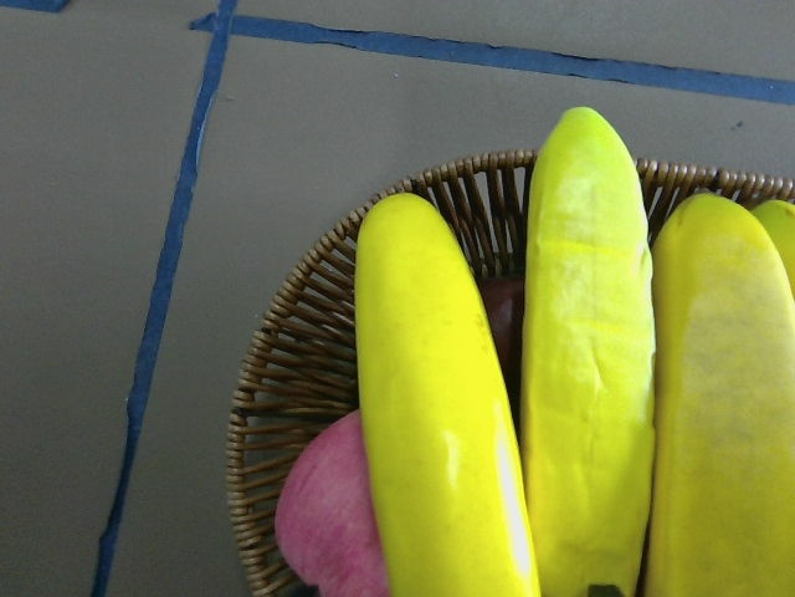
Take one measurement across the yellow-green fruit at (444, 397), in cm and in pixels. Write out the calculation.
Physical span ≈ 4.0 cm
Edges: (362, 410), (504, 389)
Span in pixels = √((504 - 362)² + (410 - 389)²) = 144 px
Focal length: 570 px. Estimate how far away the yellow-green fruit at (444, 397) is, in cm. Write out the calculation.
Distance = focal length × physical span / span in pixels = 570 × 4.0 / 144 = 15.8 cm
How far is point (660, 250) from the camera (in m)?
0.172
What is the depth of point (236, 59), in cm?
28.2
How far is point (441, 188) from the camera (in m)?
0.219
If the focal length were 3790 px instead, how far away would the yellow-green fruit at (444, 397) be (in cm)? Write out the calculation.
Distance = focal length × physical span / span in pixels = 3790 × 4.0 / 144 = 105.3 cm
